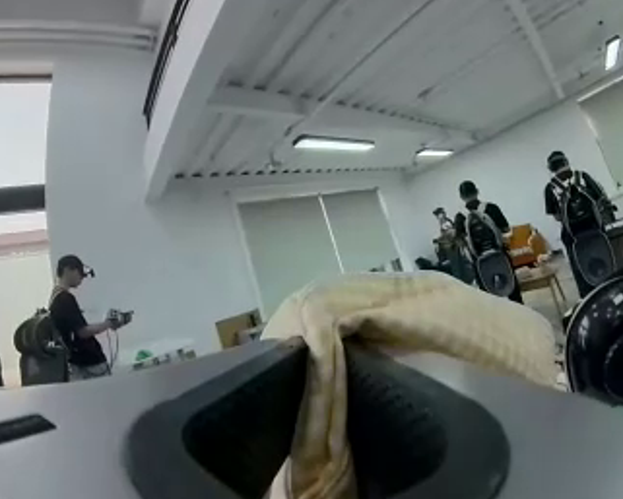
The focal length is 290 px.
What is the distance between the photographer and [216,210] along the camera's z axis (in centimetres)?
387.5

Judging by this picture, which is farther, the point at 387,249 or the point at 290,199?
the point at 387,249

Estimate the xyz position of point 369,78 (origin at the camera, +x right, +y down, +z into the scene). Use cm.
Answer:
(55.8, -162.5, 246.2)

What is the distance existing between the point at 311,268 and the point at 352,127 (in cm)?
239.0

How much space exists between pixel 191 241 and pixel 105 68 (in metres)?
2.672

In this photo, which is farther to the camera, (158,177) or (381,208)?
(381,208)

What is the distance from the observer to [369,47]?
6.549 ft

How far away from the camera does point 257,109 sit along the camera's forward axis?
220.6cm

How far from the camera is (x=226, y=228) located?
392.1cm

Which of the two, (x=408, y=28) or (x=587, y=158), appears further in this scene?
(x=587, y=158)

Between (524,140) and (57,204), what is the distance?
6.740m

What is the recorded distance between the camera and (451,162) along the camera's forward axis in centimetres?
496.3

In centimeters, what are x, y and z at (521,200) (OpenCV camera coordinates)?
(359.7, -71.8, 430.8)

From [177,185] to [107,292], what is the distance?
5.089ft

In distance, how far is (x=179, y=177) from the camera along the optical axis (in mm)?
3610

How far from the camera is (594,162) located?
332.4cm

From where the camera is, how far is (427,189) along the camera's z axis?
5.305 m

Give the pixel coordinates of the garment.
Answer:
(426, 311)
